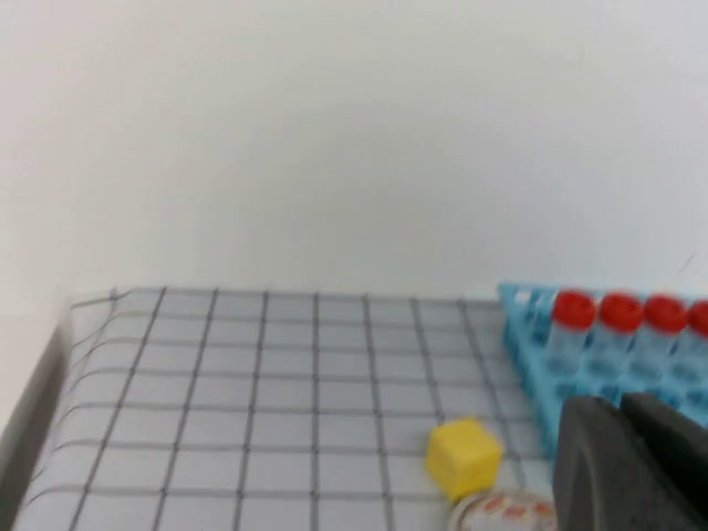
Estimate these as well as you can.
- What is the depth value of point (402, 273)? I need it in cm.
- 66.8 centimetres
- What is the depth value of point (233, 295)? I need it in cm.
- 65.9 centimetres
- What is the depth value of point (583, 115)? I need it in cm.
- 59.9 centimetres
- What is the depth value of point (630, 397)? I need it in cm.
- 11.0 centimetres
- What is the depth value of point (200, 506)? I need it in cm.
- 43.7 centimetres
- What is the depth value of point (339, 342)? I need it in cm.
- 60.9 centimetres
